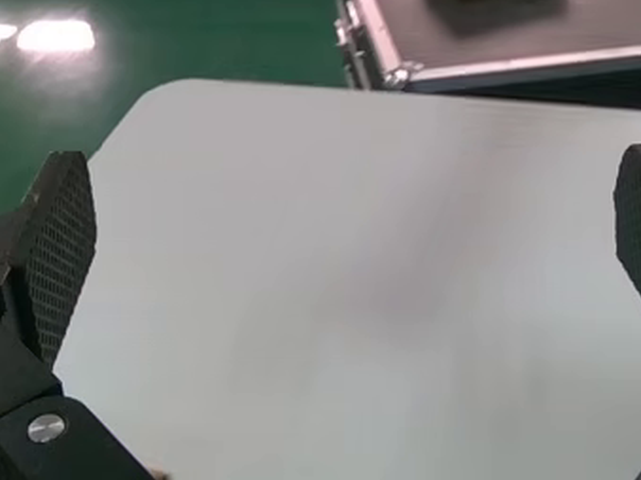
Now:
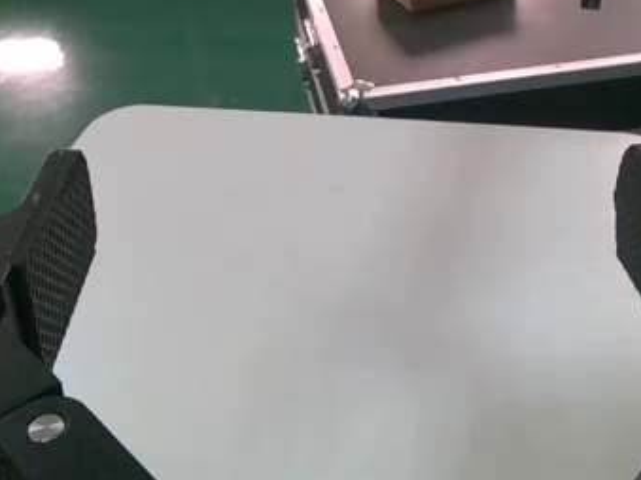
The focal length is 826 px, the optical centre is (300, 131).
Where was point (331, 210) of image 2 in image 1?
[394, 191]
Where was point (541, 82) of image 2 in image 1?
[596, 67]
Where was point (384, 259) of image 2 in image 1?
[452, 244]
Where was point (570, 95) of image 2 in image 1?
[627, 80]
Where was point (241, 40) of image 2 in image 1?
[276, 24]
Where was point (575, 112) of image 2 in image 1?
[636, 97]
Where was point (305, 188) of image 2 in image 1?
[365, 167]
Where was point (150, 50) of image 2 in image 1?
[185, 32]
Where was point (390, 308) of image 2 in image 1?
[460, 295]
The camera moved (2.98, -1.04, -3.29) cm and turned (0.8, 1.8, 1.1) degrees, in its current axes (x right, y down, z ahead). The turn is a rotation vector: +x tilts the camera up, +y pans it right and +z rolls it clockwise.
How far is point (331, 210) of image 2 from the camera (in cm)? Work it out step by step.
In image 1: (394, 191)
Lens distortion: small
Without the rotation = (394, 191) rotated by (-0.8, -1.8, -1.1) degrees = (369, 201)
Disparity in x = 369 − 331 = 38 px
Pixels from centre = 369 − 300 = 69 px
Depth = (focal length × move right − pixels from centre × move ahead) / disparity = (826 × 2.98 − 69 × (-3.29)) / 38 = (2461.48 − (-227.01)) / 38 = 2688.49 / 38 = 70.7 cm
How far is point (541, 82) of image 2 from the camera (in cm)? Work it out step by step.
In image 1: (596, 67)
Lens distortion: small
Without the rotation = (596, 67) rotated by (-0.8, -1.8, -1.1) degrees = (566, 74)
Disparity in x = 566 − 541 = 25 px
Pixels from centre = 566 − 300 = 266 px
Depth = (focal length × move right − pixels from centre × move ahead) / disparity = (826 × 2.98 − 266 × (-3.29)) / 25 = (2461.48 − (-875.14)) / 25 = 3336.62 / 25 = 133.5 cm
